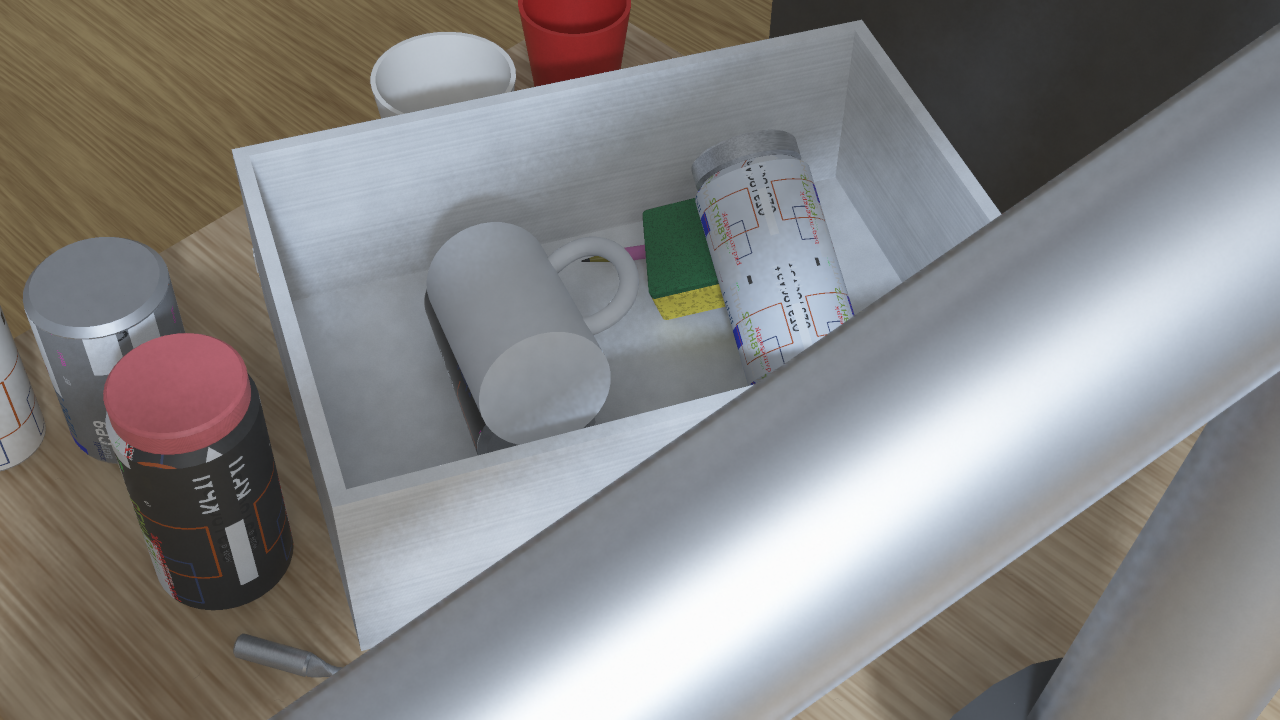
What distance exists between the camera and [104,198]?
86.50 inches

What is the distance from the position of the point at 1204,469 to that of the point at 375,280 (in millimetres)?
601

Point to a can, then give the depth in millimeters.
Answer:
[96,323], 844 millimeters

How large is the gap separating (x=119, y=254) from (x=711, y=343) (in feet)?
1.106

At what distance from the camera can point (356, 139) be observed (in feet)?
3.064

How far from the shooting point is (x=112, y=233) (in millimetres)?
2153

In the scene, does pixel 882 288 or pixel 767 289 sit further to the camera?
pixel 882 288

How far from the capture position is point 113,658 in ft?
2.757

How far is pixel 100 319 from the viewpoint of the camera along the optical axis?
84.6 centimetres

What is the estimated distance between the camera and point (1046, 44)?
1232 millimetres

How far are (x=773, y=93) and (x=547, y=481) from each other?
0.335 metres

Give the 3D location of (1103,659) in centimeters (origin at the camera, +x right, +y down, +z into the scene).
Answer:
(16.0, 10.4, 57.8)

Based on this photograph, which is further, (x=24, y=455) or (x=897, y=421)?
(x=24, y=455)

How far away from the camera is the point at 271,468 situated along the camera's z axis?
822 millimetres

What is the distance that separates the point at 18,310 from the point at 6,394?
1.254 m

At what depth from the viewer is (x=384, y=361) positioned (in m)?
0.974

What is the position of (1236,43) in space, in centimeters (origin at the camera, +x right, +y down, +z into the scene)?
(39.8, -21.1, 111.5)

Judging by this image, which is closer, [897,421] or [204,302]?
[897,421]
